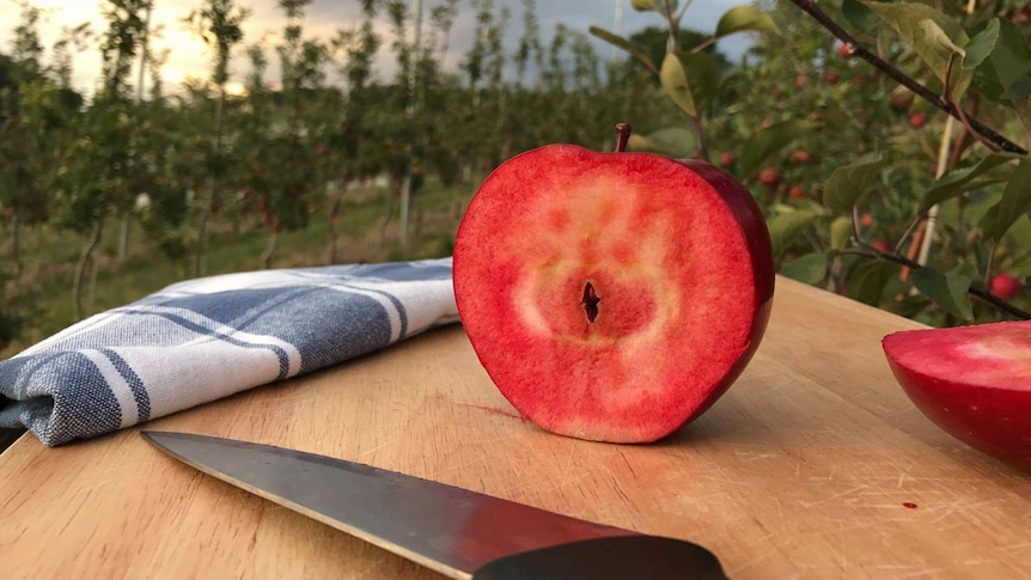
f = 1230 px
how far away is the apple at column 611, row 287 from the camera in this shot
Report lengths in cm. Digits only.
30.1
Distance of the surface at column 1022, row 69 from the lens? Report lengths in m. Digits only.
0.354
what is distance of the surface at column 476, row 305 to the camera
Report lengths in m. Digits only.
0.315
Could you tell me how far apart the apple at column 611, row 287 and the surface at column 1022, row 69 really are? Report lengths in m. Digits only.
0.148
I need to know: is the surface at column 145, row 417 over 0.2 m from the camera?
Yes
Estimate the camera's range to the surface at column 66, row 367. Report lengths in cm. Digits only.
30.5
